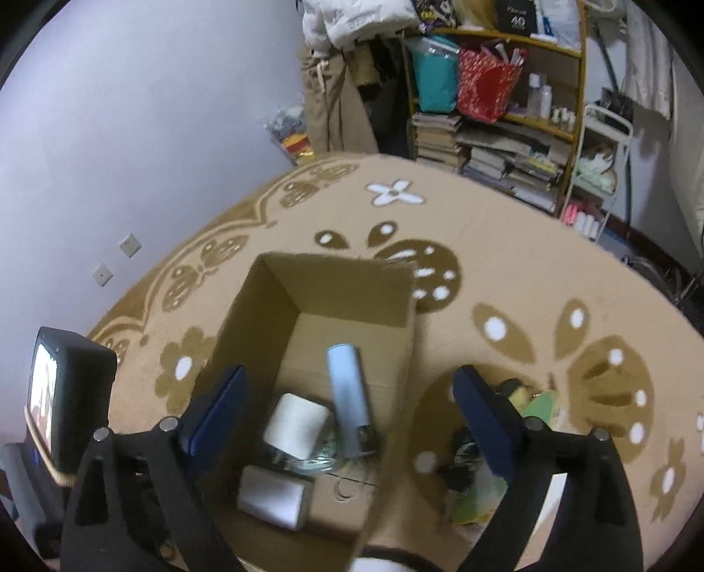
[request] What is the depth value of the cylinder @ column 348, row 387?
[reply] about 0.235 metres
[request] Between the point at column 249, row 482 and the cluttered bookshelf @ column 506, row 110, which is at greater depth?
[reply] the cluttered bookshelf @ column 506, row 110
[request] Camera distance of the box @ column 343, row 286?
[reply] about 0.245 metres
